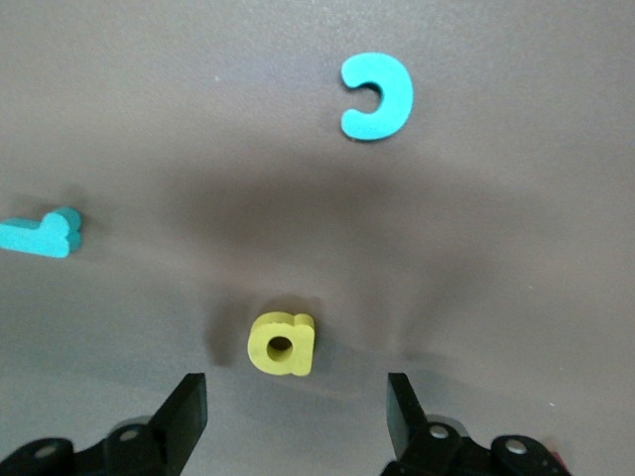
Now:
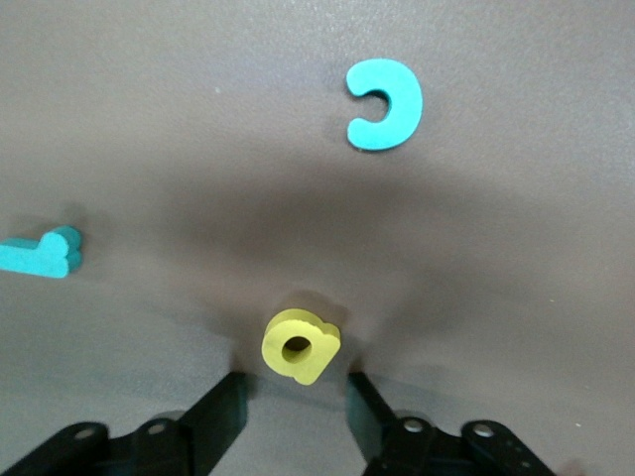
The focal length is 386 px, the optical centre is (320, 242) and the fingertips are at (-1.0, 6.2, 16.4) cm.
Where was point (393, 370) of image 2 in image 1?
[384, 359]
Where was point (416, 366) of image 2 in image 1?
[406, 355]
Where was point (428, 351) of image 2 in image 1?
[418, 341]
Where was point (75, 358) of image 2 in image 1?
[72, 339]
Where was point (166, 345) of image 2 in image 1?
[160, 330]
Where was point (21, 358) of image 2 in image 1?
[20, 335]
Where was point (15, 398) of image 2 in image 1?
[14, 373]
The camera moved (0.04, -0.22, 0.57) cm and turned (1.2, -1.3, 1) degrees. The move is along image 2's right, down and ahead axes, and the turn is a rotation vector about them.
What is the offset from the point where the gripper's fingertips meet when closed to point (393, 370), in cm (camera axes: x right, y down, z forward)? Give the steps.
Same point in image 1: (384, 359)
Lens distortion: small
Corrected for the turn = (384, 359) rotated by (-1.2, 1.3, -1) degrees = (396, 367)
Disparity in x = 396 - 393 = 3 px, too small to triangulate
Estimated depth ~ 14.8 cm
Right of the camera = (x - centre x) * depth / focal length = (393 - 320) * 14.8 / 386 = 2.8 cm
Down from the camera = (y - centre y) * depth / focal length = (370 - 242) * 14.8 / 386 = 4.9 cm
From the fingertips = (right, down, depth) - fingertips = (2.8, 4.9, 14.8) - (-1.0, 6.2, 16.4) = (3.8, -1.3, -1.6) cm
Is that point where the fingertips would close? maybe
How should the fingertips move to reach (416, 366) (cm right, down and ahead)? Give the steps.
Same point in image 1: (406, 355)
Lens distortion: small
Corrected for the turn = (406, 355) rotated by (-1.2, 1.3, -1) degrees = (418, 363)
Disparity in y = 363 - 366 = -3 px, too small to triangulate
Estimated depth ~ 14.7 cm
Right of the camera = (x - centre x) * depth / focal length = (416 - 320) * 14.7 / 386 = 3.7 cm
Down from the camera = (y - centre y) * depth / focal length = (366 - 242) * 14.7 / 386 = 4.7 cm
From the fingertips = (right, down, depth) - fingertips = (3.7, 4.7, 14.7) - (-1.0, 6.2, 16.4) = (4.7, -1.5, -1.7) cm
Is that point where the fingertips would close? maybe
